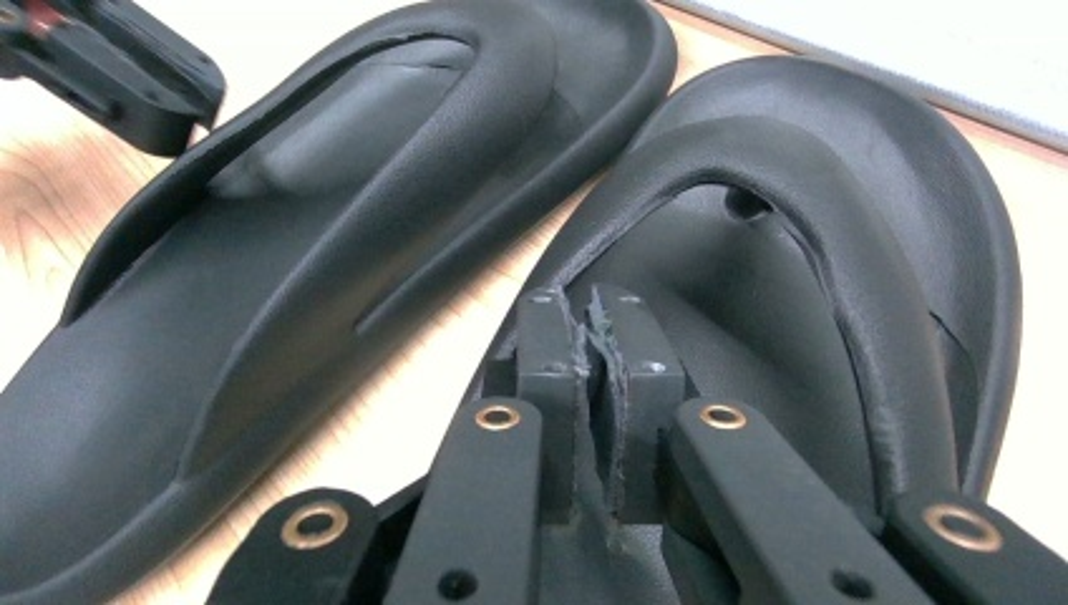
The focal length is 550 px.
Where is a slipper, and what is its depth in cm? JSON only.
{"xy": [190, 407], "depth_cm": 15.2}
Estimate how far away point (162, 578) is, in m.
0.160
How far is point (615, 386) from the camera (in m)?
0.080
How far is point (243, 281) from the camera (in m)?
0.170
